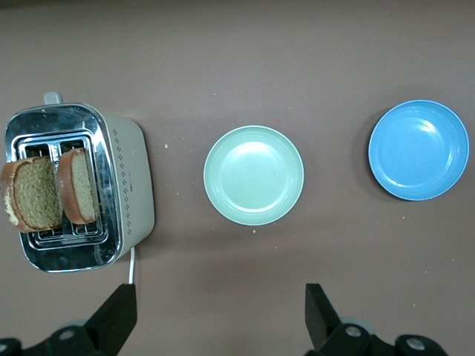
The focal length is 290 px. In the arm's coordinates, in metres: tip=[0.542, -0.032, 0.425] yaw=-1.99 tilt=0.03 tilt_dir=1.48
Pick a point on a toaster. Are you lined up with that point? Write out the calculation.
Toaster: pixel (56, 127)
Spot straight below the gripper: (241, 190)
Error right in the image ≈ -0.258 m
Error up in the image ≈ 0.117 m
Image right, in the arm's axes = (cos(yaw), sin(yaw)) = (cos(-1.99), sin(-1.99)) = (-0.407, -0.913)
Image up, in the arm's axes = (-sin(yaw), cos(yaw)) = (0.913, -0.407)
Move = error right × image right + error up × image up = -0.258 × (-0.407, -0.913) + 0.117 × (0.913, -0.407) = (0.212, 0.188) m
Goal = tip + move = (0.542, -0.032) + (0.212, 0.188) = (0.754, 0.156) m
Length of the move = √(0.212² + 0.188²) = 0.283 m
Lined up (within 0.02 m)? 0.283 ≥ 0.02, so no
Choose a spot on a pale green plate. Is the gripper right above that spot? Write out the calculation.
Pale green plate: pixel (253, 176)
Spot straight below the gripper: (241, 190)
Error right in the image ≈ 0.025 m
Error up in the image ≈ 0.030 m
Image right, in the arm's axes = (cos(yaw), sin(yaw)) = (cos(-1.99), sin(-1.99)) = (-0.407, -0.913)
Image up, in the arm's axes = (-sin(yaw), cos(yaw)) = (0.913, -0.407)
Move = error right × image right + error up × image up = 0.025 × (-0.407, -0.913) + 0.030 × (0.913, -0.407) = (0.017, -0.035) m
Goal = tip + move = (0.542, -0.032) + (0.017, -0.035) = (0.559, -0.067) m
Length of the move = √(0.017² + (-0.035)²) = 0.039 m
Lined up (within 0.02 m)? 0.039 ≥ 0.02, so no
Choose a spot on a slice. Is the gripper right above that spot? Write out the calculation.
Slice: pixel (28, 185)
Spot straight below the gripper: (241, 190)
Error right in the image ≈ -0.287 m
Error up in the image ≈ 0.039 m
Image right, in the arm's axes = (cos(yaw), sin(yaw)) = (cos(-1.99), sin(-1.99)) = (-0.407, -0.913)
Image up, in the arm's axes = (-sin(yaw), cos(yaw)) = (0.913, -0.407)
Move = error right × image right + error up × image up = -0.287 × (-0.407, -0.913) + 0.039 × (0.913, -0.407) = (0.152, 0.246) m
Goal = tip + move = (0.542, -0.032) + (0.152, 0.246) = (0.694, 0.214) m
Length of the move = √(0.152² + 0.246²) = 0.289 m
Lined up (within 0.02 m)? 0.289 ≥ 0.02, so no
